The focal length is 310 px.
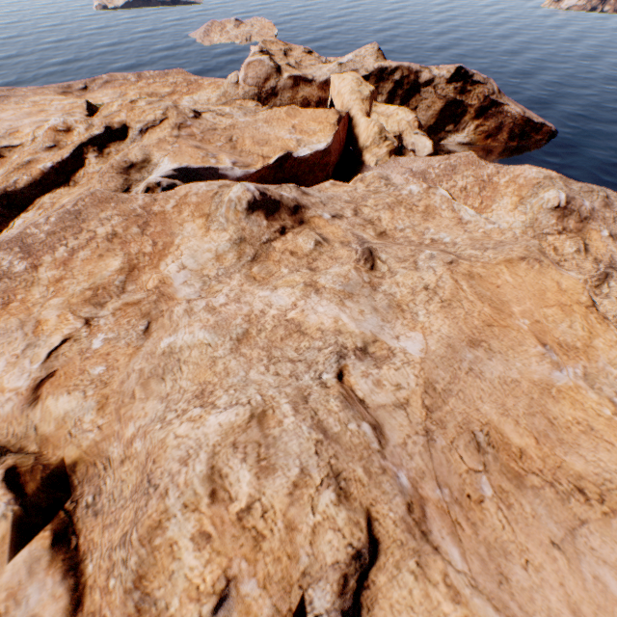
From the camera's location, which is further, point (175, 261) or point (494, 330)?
point (175, 261)

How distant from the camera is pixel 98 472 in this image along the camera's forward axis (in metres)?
11.7

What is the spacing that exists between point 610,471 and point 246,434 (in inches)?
523

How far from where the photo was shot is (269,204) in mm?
21219

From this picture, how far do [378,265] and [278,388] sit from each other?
10.4 metres

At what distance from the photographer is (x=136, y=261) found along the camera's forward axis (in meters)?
19.2

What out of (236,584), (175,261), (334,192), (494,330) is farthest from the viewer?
(334,192)

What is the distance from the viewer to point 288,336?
49.7 ft

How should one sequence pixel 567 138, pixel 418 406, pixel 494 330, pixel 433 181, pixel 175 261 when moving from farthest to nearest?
1. pixel 567 138
2. pixel 433 181
3. pixel 175 261
4. pixel 494 330
5. pixel 418 406

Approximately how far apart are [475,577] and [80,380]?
17.2 m

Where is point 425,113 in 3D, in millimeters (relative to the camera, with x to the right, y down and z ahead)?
(19044, -31740, 50156)

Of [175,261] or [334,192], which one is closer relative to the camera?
[175,261]

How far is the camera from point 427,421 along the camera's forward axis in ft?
40.9

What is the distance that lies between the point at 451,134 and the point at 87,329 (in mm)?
58680

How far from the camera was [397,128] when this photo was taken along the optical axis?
40.0m

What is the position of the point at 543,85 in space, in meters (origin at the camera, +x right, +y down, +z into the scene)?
(53.65, -51.00, 70.50)

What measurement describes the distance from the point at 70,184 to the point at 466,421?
36353mm

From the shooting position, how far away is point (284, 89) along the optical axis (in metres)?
47.8

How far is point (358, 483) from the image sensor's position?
1000cm

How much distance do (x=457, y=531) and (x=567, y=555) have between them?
3500 mm

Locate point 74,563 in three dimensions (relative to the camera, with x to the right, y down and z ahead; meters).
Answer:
(-7.42, 8.10, 9.80)

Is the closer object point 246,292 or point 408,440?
point 408,440

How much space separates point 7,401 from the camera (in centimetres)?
1382
